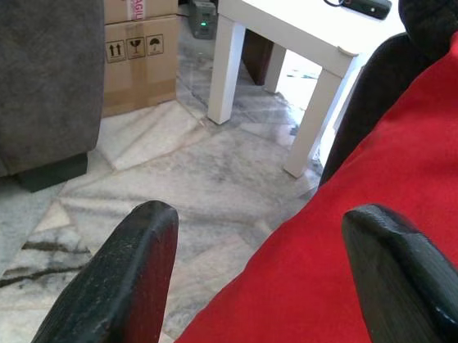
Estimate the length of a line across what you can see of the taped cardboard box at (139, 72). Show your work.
True span ≈ 22.8 cm
Endpoints: (139, 108), (141, 22)
Span in pixels = √((141 - 139)² + (108 - 22)²) = 86 px
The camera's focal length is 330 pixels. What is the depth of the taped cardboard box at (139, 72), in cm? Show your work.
Depth = focal length · true span / span in pixels = 330 · 22.8 / 86 = 87.5 cm
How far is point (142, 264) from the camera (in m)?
0.068
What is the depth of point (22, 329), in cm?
54.3
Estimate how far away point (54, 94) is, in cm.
56.2
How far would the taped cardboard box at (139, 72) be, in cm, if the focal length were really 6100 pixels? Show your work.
Depth = focal length · true span / span in pixels = 6100 · 22.8 / 86 = 1617.2 cm
